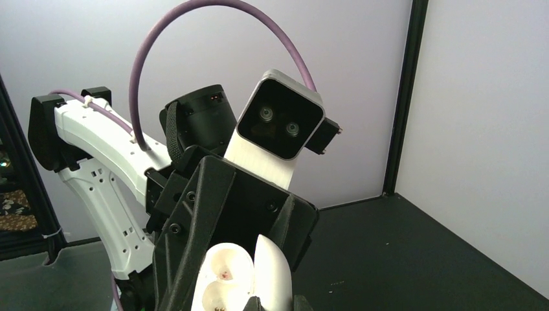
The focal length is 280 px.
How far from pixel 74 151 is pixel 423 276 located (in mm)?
715

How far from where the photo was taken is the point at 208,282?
0.11m

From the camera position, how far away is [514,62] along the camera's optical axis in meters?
0.57

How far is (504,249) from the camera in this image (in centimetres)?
63.7

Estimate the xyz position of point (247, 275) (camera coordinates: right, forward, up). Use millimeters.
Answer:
(-10, 117, -50)

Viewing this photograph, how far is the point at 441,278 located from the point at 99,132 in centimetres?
71.4

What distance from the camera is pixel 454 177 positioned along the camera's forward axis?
2.429 ft

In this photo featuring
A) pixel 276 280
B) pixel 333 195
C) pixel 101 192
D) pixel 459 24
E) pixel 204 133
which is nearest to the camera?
pixel 276 280

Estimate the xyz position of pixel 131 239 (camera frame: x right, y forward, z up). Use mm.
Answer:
(-221, 438, -131)

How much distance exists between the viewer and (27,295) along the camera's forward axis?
590 mm

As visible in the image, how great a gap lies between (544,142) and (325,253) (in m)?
0.50

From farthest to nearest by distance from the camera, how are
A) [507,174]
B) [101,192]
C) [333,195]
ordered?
[333,195]
[507,174]
[101,192]

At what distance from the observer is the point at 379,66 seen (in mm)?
814

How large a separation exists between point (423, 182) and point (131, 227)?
79.5 centimetres

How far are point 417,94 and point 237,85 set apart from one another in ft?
1.75

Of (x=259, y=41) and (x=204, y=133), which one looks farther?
(x=259, y=41)

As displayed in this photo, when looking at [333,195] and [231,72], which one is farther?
[333,195]

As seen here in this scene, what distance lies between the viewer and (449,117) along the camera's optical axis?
0.73 m

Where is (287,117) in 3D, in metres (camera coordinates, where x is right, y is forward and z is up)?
(0.010, 0.170, 0.023)

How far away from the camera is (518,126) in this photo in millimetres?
579

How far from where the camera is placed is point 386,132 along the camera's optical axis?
91.4cm

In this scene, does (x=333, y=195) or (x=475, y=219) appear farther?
(x=333, y=195)

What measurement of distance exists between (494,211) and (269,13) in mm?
705
